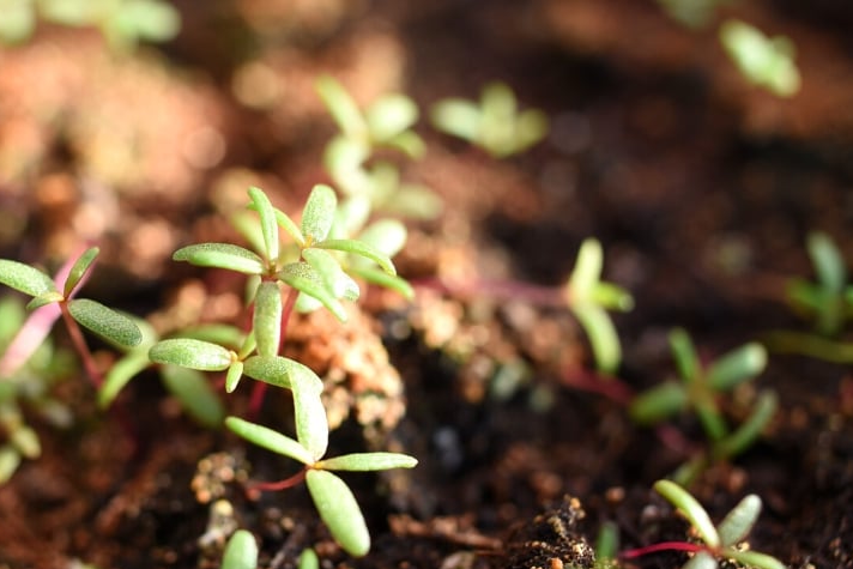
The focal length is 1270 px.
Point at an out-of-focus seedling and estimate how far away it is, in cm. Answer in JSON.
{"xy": [491, 121], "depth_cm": 15.7}
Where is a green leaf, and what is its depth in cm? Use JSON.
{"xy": [367, 461], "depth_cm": 10.8}
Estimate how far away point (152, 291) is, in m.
0.150
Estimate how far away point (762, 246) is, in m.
0.163
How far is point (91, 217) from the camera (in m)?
0.152
